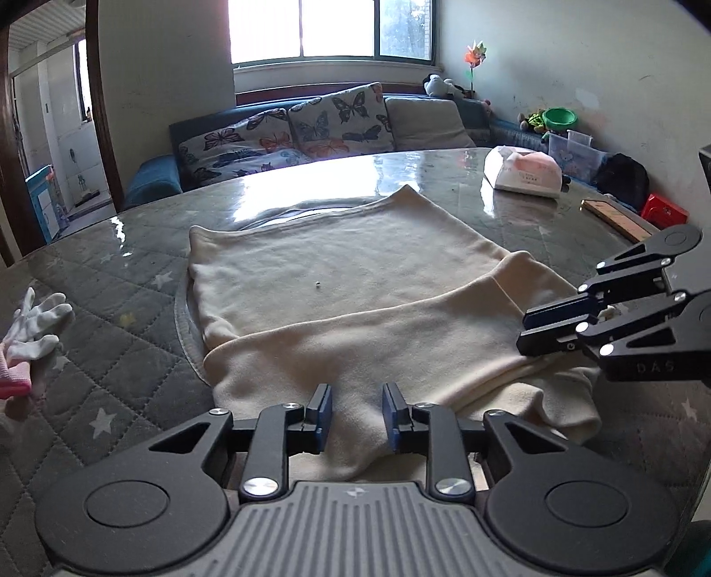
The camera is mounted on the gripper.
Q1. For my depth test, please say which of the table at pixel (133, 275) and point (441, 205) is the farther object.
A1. Of the table at pixel (133, 275) and point (441, 205), the one sitting further away is point (441, 205).

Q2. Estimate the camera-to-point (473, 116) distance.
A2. From the viewpoint of this photo, point (473, 116) is 84.6 inches away.

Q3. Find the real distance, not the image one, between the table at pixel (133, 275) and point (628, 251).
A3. The distance separating the table at pixel (133, 275) and point (628, 251) is roughly 17.4 inches.

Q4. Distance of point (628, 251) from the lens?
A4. Point (628, 251) is at a depth of 6.5 inches.

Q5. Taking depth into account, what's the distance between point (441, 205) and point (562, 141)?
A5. The direct distance between point (441, 205) and point (562, 141) works out to 79.3 inches.

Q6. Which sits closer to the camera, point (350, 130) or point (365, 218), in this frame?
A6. Comparing point (350, 130) and point (365, 218), the smaller distance from the camera belongs to point (365, 218).

